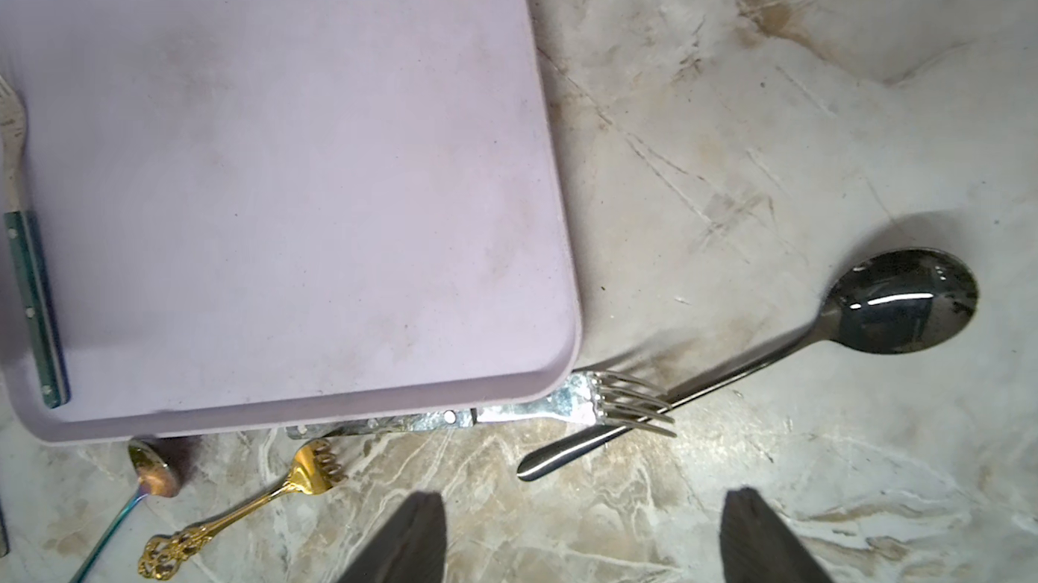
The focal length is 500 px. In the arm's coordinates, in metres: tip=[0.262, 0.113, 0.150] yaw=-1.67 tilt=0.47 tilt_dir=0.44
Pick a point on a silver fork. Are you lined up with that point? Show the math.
Silver fork: pixel (26, 253)
Going straight down, the gripper lands at: (665, 330)
Gap right in the image ≈ -0.383 m
Gap up in the image ≈ 0.021 m
Image right, in the arm's axes = (cos(yaw), sin(yaw)) = (cos(-1.67), sin(-1.67)) = (-0.099, -0.995)
Image up, in the arm's axes = (-sin(yaw), cos(yaw)) = (0.995, -0.099)
Move = gap right * image right + gap up * image up = -0.383 * (-0.099, -0.995) + 0.021 * (0.995, -0.099) = (0.059, 0.379) m
New position = tip + move = (0.262, 0.113) + (0.059, 0.379) = (0.321, 0.492) m
Distance to move = sqrt(0.059^2 + 0.379^2) = 0.384 m
Lined up (within 0.02 m)? 0.384 >= 0.02, so no
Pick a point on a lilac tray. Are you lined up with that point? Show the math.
Lilac tray: pixel (260, 42)
Going straight down, the gripper lands at: (665, 330)
Gap right in the image ≈ -0.210 m
Gap up in the image ≈ 0.130 m
Image right, in the arm's axes = (cos(yaw), sin(yaw)) = (cos(-1.67), sin(-1.67)) = (-0.099, -0.995)
Image up, in the arm's axes = (-sin(yaw), cos(yaw)) = (0.995, -0.099)
Move = gap right * image right + gap up * image up = -0.210 * (-0.099, -0.995) + 0.130 * (0.995, -0.099) = (0.150, 0.196) m
New position = tip + move = (0.262, 0.113) + (0.150, 0.196) = (0.412, 0.309) m
Distance to move = sqrt(0.150^2 + 0.196^2) = 0.247 m
Lined up (within 0.02 m)? 0.247 >= 0.02, so no
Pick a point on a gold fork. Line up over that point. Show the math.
Gold fork: pixel (315, 473)
Going straight down, the gripper lands at: (665, 330)
Gap right in the image ≈ -0.190 m
Gap up in the image ≈ -0.087 m
Image right, in the arm's axes = (cos(yaw), sin(yaw)) = (cos(-1.67), sin(-1.67)) = (-0.099, -0.995)
Image up, in the arm's axes = (-sin(yaw), cos(yaw)) = (0.995, -0.099)
Move = gap right * image right + gap up * image up = -0.190 * (-0.099, -0.995) + (-0.087) * (0.995, -0.099) = (-0.068, 0.198) m
New position = tip + move = (0.262, 0.113) + (-0.068, 0.198) = (0.194, 0.311) m
Distance to move = sqrt((-0.068)^2 + 0.198^2) = 0.209 m
Already lined up (within 0.02 m)? 0.209 >= 0.02, so no
